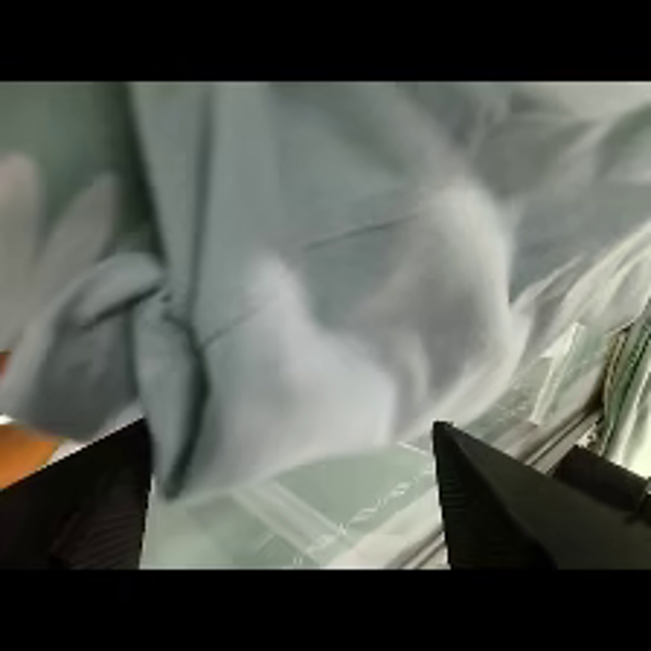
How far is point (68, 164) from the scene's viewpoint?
0.492ft

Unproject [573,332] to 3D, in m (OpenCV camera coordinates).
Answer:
(0.214, -0.003, 0.550)

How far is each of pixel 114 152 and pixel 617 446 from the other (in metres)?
0.70

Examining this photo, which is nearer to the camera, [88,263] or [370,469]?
[88,263]

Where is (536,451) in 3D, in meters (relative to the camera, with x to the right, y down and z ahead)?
(0.202, 0.100, 0.604)

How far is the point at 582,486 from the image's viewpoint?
0.60 meters

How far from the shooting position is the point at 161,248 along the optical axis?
0.18m

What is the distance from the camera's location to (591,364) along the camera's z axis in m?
0.65

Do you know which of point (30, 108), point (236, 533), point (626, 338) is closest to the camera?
point (30, 108)

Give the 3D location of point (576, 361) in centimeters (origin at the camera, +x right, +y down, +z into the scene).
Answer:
(23.5, 2.1, 59.9)

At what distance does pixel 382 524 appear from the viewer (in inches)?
14.83

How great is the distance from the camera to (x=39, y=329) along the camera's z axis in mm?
161

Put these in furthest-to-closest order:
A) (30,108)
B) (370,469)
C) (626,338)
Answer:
(626,338) > (370,469) > (30,108)

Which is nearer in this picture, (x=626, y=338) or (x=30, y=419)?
(x=30, y=419)

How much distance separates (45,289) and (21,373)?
0.02m

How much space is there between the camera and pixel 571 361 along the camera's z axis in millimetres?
581

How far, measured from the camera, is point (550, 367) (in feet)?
1.76

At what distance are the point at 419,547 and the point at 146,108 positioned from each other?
357 millimetres

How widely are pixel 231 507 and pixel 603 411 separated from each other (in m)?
0.58

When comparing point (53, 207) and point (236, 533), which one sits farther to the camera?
point (236, 533)

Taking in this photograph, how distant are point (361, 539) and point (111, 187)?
0.26 m

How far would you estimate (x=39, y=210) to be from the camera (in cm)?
14.9

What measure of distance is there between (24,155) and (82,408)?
6.6 centimetres
